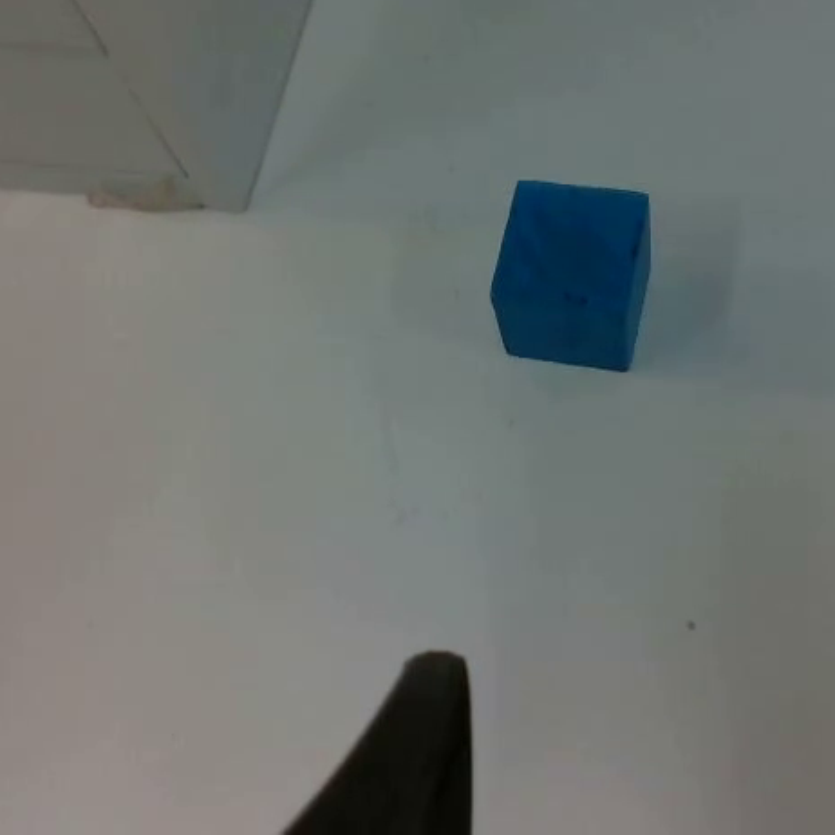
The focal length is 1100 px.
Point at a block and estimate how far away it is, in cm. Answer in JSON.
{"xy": [572, 270], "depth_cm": 38.4}
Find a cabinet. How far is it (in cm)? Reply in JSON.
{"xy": [141, 75], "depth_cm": 39.6}
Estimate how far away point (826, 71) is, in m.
0.471
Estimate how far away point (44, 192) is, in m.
0.491
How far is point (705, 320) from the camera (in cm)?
43.1
